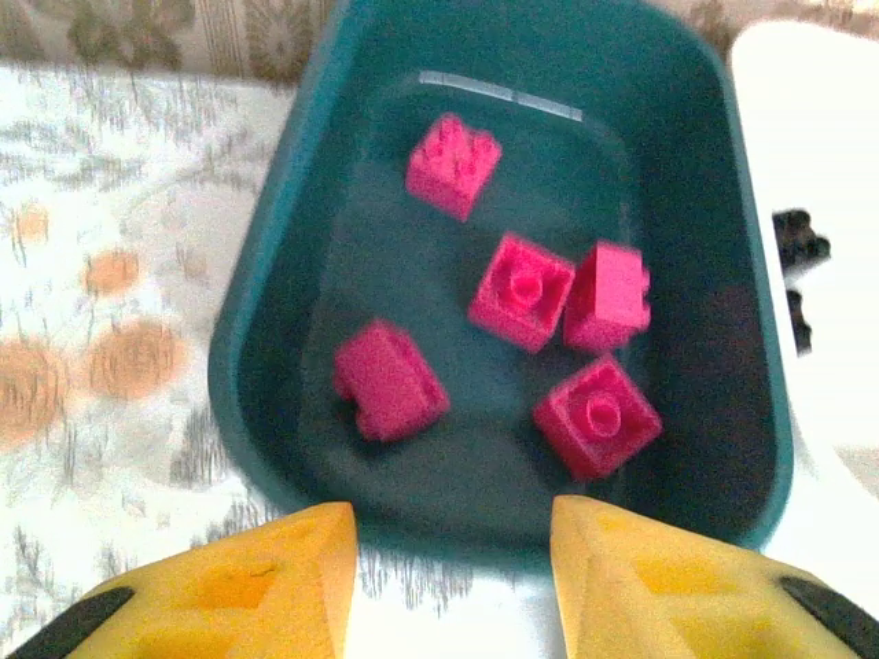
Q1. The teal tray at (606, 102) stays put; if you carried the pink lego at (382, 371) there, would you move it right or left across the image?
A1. right

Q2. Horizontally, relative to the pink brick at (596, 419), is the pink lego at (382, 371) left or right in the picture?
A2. left

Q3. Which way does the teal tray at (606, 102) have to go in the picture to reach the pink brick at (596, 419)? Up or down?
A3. down

